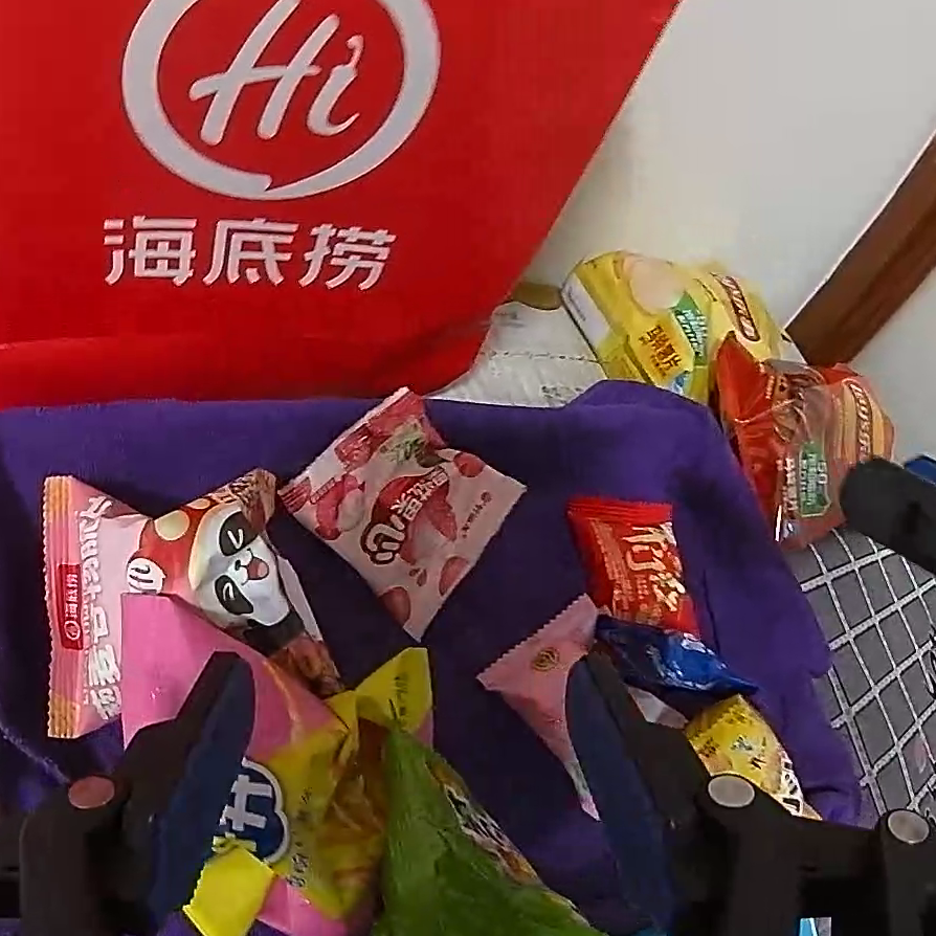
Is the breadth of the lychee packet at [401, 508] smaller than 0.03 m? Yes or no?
No
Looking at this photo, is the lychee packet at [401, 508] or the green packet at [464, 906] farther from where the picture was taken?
The lychee packet
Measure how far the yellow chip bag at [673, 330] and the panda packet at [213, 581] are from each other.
0.280 m
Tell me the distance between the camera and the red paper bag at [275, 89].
0.143 m
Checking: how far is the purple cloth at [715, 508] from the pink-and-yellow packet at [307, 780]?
0.236 m
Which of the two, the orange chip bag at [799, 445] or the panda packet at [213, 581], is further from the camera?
The orange chip bag
